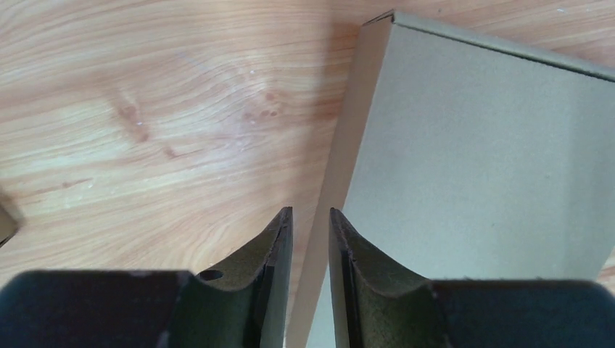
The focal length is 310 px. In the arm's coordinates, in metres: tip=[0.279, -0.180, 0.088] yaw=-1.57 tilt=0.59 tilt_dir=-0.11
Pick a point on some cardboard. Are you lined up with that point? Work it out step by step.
Cardboard: at (471, 174)
Spot straight below the gripper: (301, 167)
Error right in the picture ≈ 0.089 m
Error up in the picture ≈ 0.014 m (measured in the arm's xy plane; from this camera angle, the point appears below the landing spot)
Picture right, in the arm's axes = (cos(yaw), sin(yaw)) = (cos(-1.57), sin(-1.57)) = (0.001, -1.000)
Picture up, in the arm's axes = (-sin(yaw), cos(yaw)) = (1.000, 0.001)
Move = error right × picture right + error up × picture up = 0.089 × (0.001, -1.000) + 0.014 × (1.000, 0.001) = (0.014, -0.089) m
Target = tip + move = (0.279, -0.180) + (0.014, -0.089) = (0.293, -0.269) m
Length of the move = √(0.014² + (-0.089)²) = 0.090 m
Lined up (within 0.02 m)? 0.090 ≥ 0.02, so no
